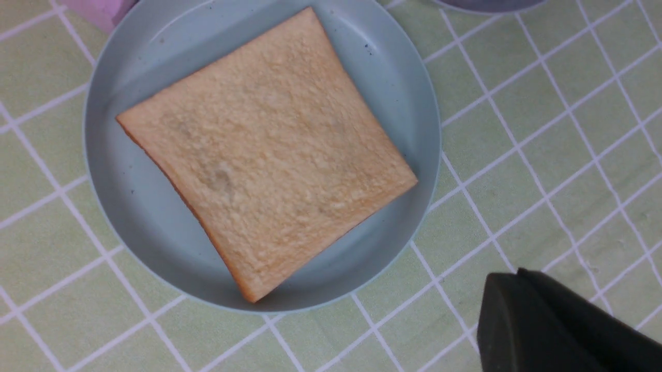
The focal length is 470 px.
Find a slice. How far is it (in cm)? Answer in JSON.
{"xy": [260, 135], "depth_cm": 24.4}
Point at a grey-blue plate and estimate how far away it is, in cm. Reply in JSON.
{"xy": [176, 34], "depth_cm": 25.1}
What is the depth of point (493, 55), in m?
0.31
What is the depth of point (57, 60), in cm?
23.8
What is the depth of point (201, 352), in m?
0.25
